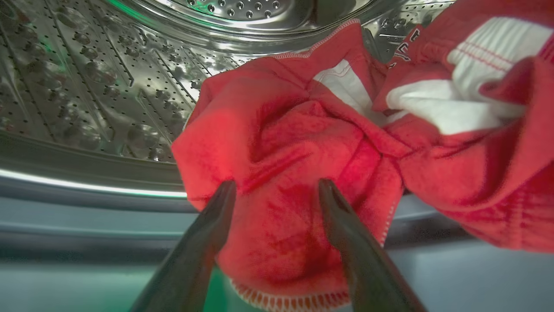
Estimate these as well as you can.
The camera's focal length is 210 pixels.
Quick one: depth of the spot at (95, 251) (centimeters)? Just the number.
9.8
Depth to the spot at (79, 268), please. Use centimeters. Just the number.
9.2
Tell me if the spot at (57, 228) is nearer to the camera than 18 cm.
Yes.
Distance, the spot at (79, 268) to the spot at (95, 251) (centimeters)? Just the number.
0.9
